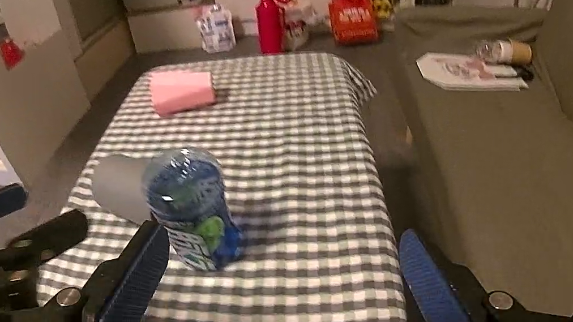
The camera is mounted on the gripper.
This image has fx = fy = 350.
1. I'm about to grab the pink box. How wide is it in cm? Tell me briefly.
Width-wise, the pink box comes in at 6.0 centimeters.
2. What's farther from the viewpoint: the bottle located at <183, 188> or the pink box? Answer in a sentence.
Of the bottle located at <183, 188> and the pink box, the camera is farther from the pink box.
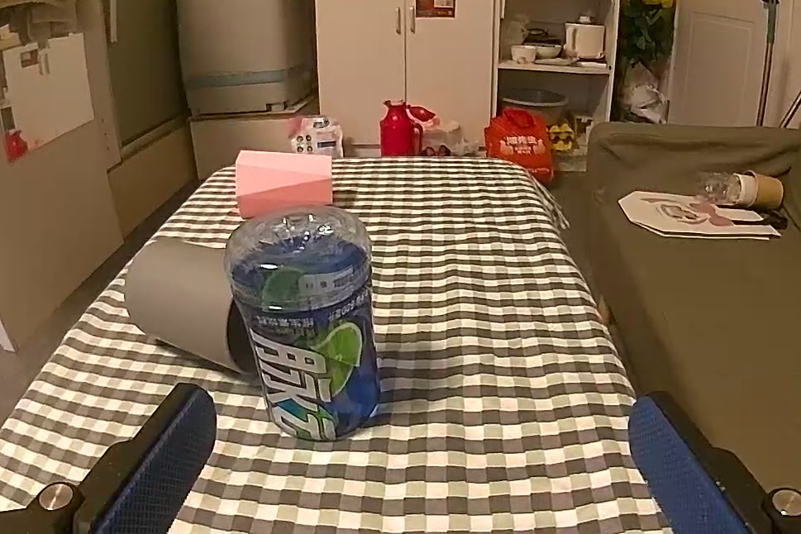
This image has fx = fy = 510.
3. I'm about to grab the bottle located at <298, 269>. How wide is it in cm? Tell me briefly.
Width-wise, the bottle located at <298, 269> comes in at 5.9 centimeters.
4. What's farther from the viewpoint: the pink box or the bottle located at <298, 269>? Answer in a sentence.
Of the pink box and the bottle located at <298, 269>, the camera is farther from the pink box.
